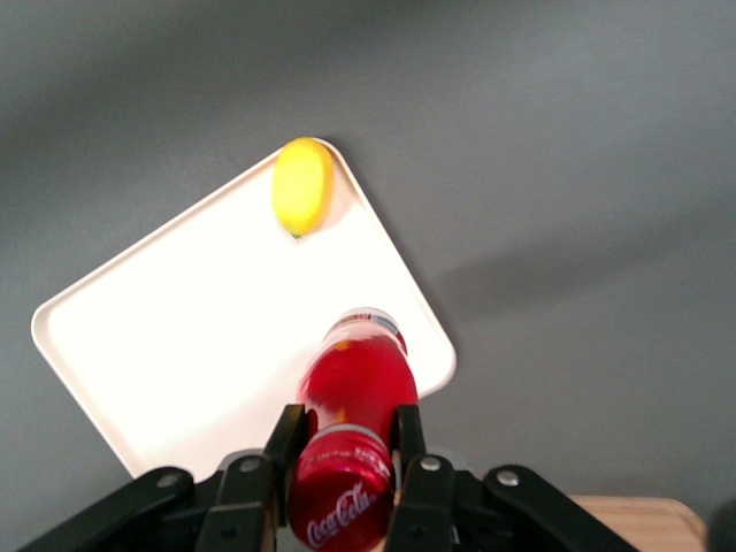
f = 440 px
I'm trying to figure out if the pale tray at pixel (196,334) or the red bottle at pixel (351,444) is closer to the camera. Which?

red bottle

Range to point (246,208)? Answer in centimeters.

39.9

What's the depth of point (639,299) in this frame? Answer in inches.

15.3

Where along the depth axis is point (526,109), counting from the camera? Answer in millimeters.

365

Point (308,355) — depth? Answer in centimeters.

42.3

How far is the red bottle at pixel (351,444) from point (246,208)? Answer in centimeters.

32.3

